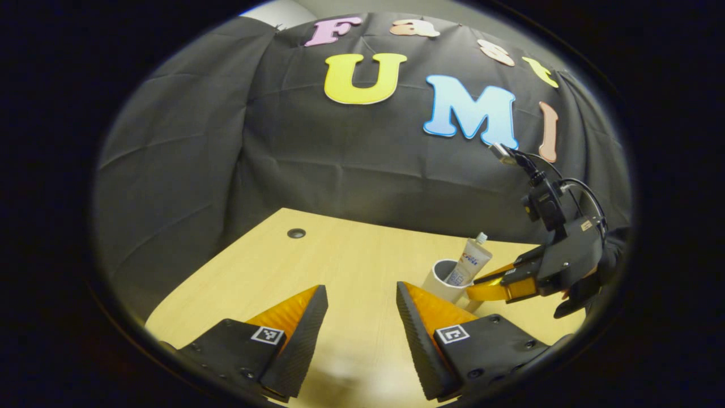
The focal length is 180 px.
distance to the black cloth wall at (x=362, y=169) minus distance to the point at (x=266, y=304) ... 444 mm
the black cloth wall at (x=362, y=169) distance from the point at (x=402, y=164) ... 160 mm
the point at (x=465, y=154) distance to camera ... 604 mm
the point at (x=510, y=239) camera range ... 655 mm
Euclidean the point at (x=510, y=239)–the point at (x=231, y=294) ... 1083 mm
